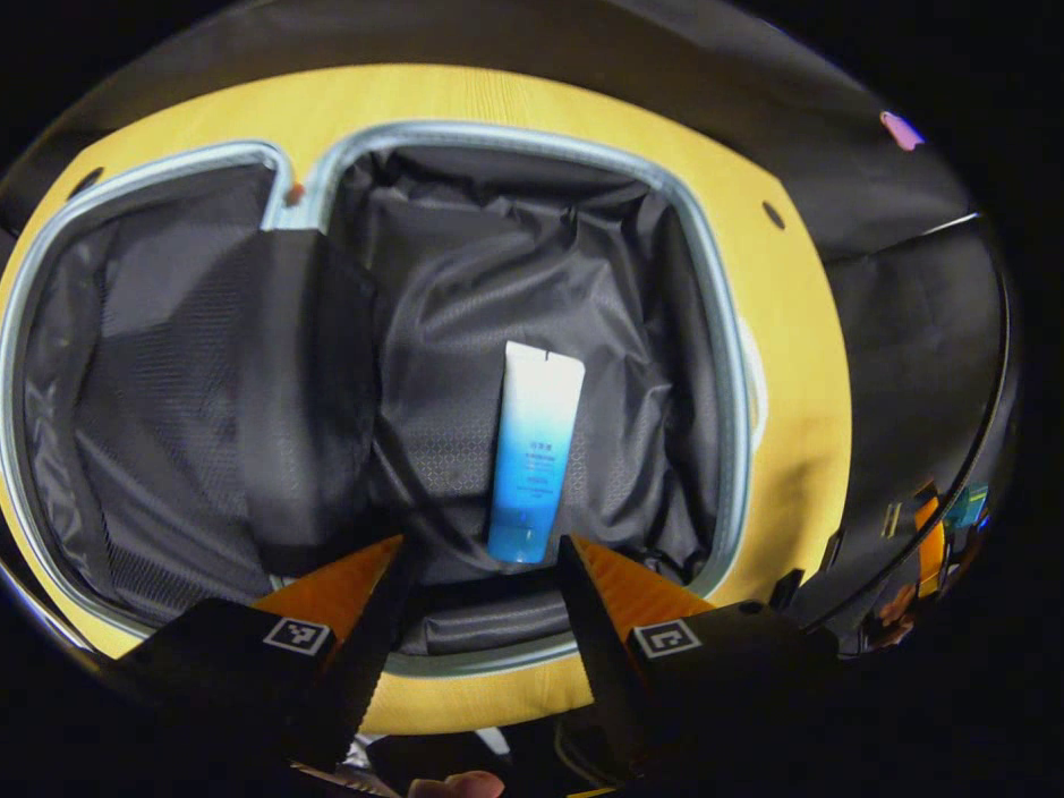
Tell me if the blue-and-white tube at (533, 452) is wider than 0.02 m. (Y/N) Y
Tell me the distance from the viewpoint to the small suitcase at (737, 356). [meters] 0.158 m or so.
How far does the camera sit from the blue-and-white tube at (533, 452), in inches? About 7.1 in.
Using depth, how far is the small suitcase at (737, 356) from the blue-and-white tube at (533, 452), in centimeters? 12.4 cm
